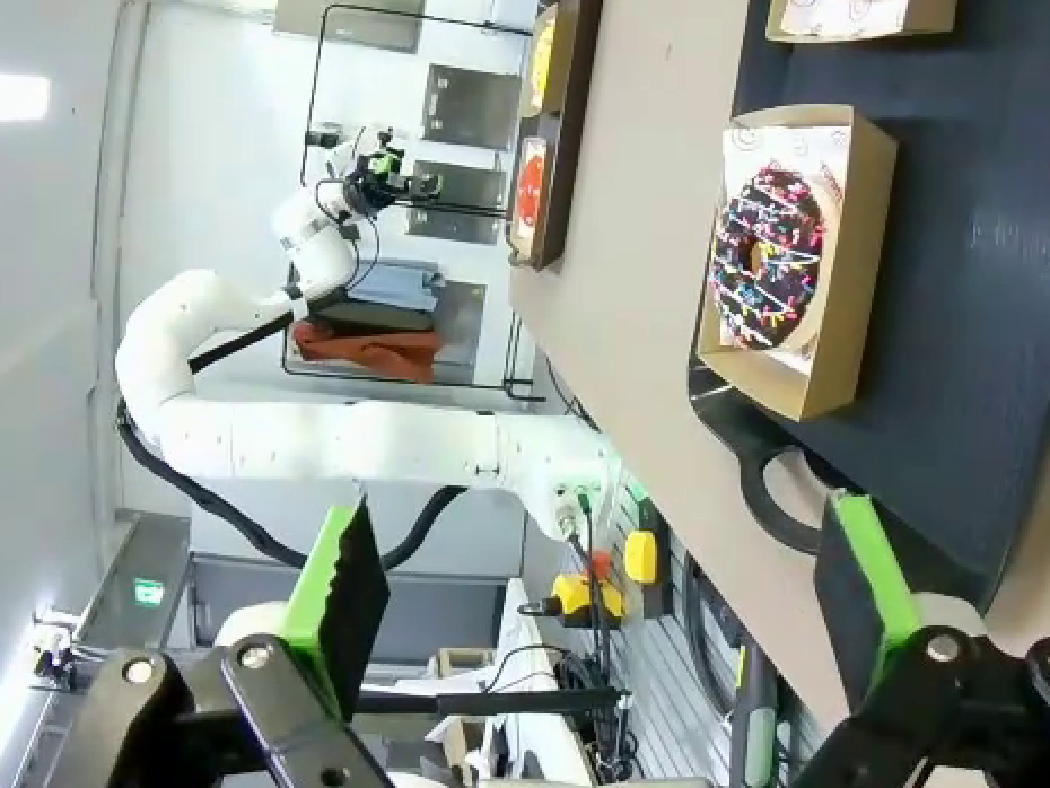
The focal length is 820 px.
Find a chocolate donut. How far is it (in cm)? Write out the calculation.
Pixel: (771, 224)
Opposite edges: (752, 345), (779, 169)
Apparent size = sqrt((779 - 752)^2 + (345 - 169)^2) = 178 px
Real size: about 8.9 cm
Depth = focal length * real size / apparent size = 820 * 8.9 / 178 = 41.0 cm
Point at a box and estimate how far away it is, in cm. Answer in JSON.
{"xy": [795, 394], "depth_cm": 37.4}
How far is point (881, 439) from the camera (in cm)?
34.9
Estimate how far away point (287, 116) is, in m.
4.041
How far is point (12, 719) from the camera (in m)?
2.461
